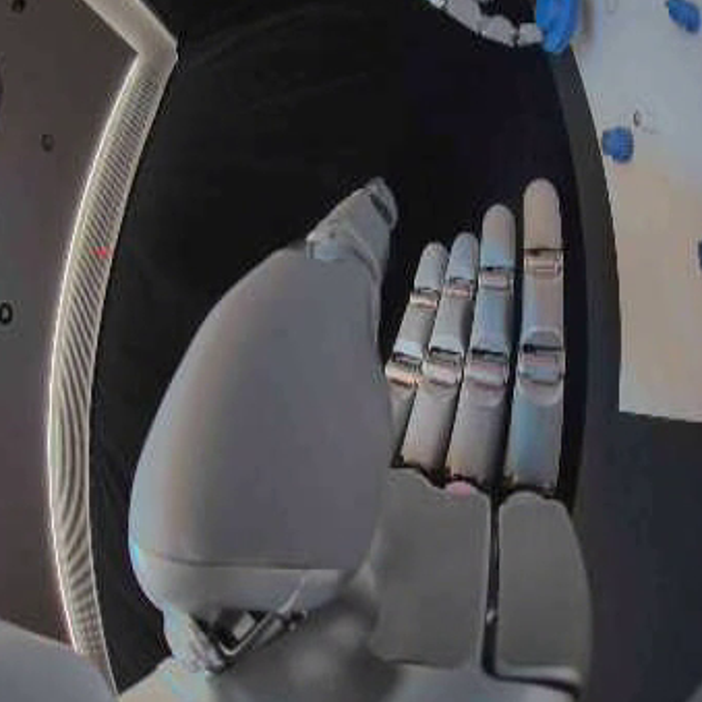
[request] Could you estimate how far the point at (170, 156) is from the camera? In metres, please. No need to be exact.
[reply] About 1.02 m.
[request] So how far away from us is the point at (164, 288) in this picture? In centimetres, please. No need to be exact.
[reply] 89 cm from the camera.
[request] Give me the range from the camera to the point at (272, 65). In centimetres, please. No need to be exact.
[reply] About 87 cm.
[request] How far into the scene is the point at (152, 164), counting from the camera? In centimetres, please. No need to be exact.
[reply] It's 107 cm away.
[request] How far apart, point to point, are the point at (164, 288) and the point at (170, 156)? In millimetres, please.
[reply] My estimate is 574 mm.
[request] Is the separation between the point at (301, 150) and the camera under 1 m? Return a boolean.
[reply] true
